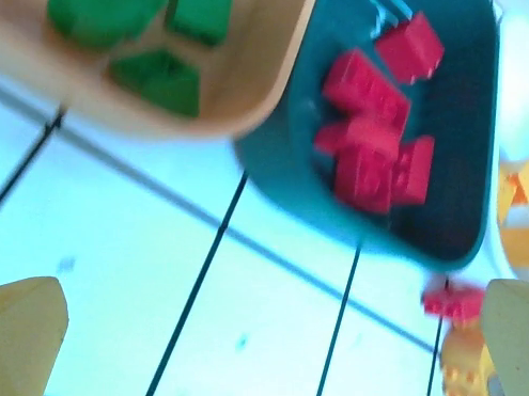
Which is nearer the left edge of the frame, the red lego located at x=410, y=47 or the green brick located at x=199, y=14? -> the green brick
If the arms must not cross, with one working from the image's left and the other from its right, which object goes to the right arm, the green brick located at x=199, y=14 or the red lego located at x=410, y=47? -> the red lego
